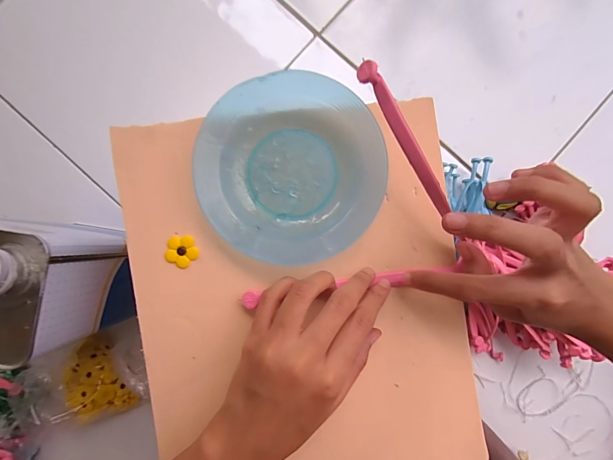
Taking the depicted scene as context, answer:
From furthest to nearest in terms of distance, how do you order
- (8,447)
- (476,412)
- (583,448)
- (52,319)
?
(583,448) > (8,447) > (52,319) > (476,412)

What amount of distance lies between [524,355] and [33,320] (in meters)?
0.59

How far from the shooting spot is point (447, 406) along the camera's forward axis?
0.760 feet

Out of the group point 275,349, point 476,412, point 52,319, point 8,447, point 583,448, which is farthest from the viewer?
point 583,448

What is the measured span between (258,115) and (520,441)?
57.0 cm

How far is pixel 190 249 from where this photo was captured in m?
0.24

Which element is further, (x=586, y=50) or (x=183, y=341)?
(x=586, y=50)

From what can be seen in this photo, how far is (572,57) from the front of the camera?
485 millimetres

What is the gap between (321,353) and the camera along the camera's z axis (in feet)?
0.61

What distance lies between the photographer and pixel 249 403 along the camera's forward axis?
0.19m

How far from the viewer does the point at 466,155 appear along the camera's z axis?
1.601ft

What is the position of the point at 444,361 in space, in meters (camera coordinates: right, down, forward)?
(0.102, 0.098, 0.235)

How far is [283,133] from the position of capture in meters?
0.24

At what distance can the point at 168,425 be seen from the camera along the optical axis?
0.23m

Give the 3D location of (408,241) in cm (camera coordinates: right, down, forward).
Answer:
(7.6, 0.9, 23.8)

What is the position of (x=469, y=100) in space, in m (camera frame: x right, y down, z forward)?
(0.253, -0.202, 0.500)

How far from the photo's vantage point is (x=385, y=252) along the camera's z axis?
0.24m

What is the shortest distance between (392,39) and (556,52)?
0.25 metres

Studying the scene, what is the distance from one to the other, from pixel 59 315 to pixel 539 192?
35.4cm

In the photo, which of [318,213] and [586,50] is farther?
[586,50]

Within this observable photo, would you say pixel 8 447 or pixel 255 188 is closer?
pixel 255 188

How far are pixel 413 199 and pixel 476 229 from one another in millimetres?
81
